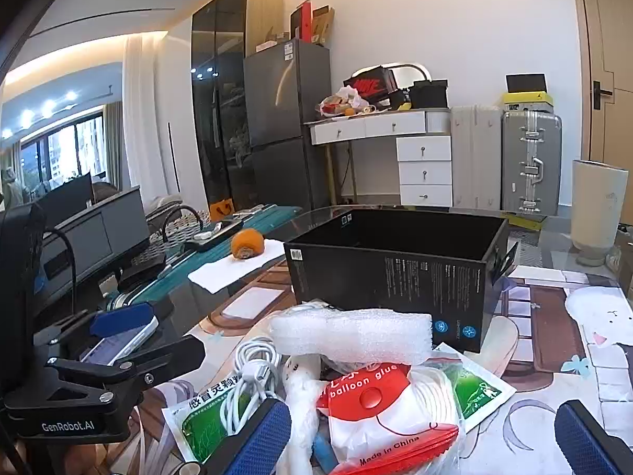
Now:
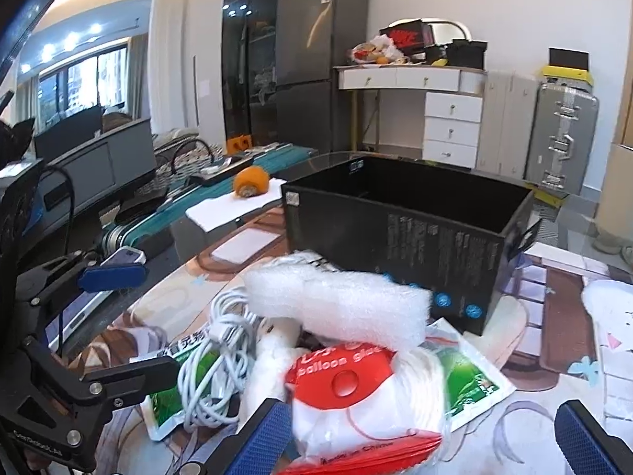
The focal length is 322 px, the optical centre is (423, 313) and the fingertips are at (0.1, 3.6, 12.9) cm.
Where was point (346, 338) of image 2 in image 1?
[366, 361]
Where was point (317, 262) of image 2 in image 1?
[326, 308]
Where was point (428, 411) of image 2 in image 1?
[444, 414]
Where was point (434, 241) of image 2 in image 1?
[426, 276]
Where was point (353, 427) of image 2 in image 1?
[383, 428]
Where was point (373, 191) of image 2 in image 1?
[364, 241]
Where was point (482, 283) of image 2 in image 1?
[472, 305]
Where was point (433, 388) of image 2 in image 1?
[445, 397]
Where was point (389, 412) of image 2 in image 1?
[412, 413]
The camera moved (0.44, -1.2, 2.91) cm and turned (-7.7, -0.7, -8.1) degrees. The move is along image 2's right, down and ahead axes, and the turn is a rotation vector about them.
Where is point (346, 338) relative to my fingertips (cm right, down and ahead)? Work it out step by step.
In image 1: (366, 361)
Lens distortion: small
With the camera's turn undone = (366, 361) rotated by (7.7, 0.7, 8.1) degrees = (367, 309)
Disparity in y = 309 - 338 = -29 px
Pixels from centre = 309 - 313 = -4 px
Depth = (focal length · move down - pixels from centre · move ahead) / disparity = (322 · (-1.2) - (-4) · 2.91) / (-29) = (-386.4 - (-11.64)) / (-29) = -374.76 / (-29) = 12.9 cm
Right of the camera = (x - centre x) · depth / focal length = (346 - 423) · 12.9 / 322 = -3.1 cm
Down from the camera = (y - centre y) · depth / focal length = (338 - 313) · 12.9 / 322 = 1.0 cm
Offset = (right, down, depth) - fingertips = (-3.1, 1.0, 12.9) - (0.1, 3.6, 12.9) = (-3.2, -2.6, 0.0) cm
Is that point where the fingertips would close? no
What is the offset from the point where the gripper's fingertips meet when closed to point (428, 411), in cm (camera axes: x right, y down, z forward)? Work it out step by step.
In image 1: (444, 414)
Lens distortion: small
With the camera's turn undone = (444, 414) rotated by (7.7, 0.7, 8.1) degrees = (436, 370)
Disparity in y = 370 - 411 = -41 px
Pixels from centre = 370 - 313 = 57 px
Depth = (focal length · move down - pixels from centre · move ahead) / disparity = (322 · (-1.2) - 57 · 2.91) / (-41) = (-386.4 - 165.87) / (-41) = -552.27 / (-41) = 13.5 cm
Right of the camera = (x - centre x) · depth / focal length = (428 - 423) · 13.5 / 322 = 0.2 cm
Down from the camera = (y - centre y) · depth / focal length = (411 - 313) · 13.5 / 322 = 4.1 cm
Offset = (right, down, depth) - fingertips = (0.2, 4.1, 13.5) - (0.1, 3.6, 12.9) = (0.1, 0.5, 0.6) cm
Is that point where the fingertips would close? yes
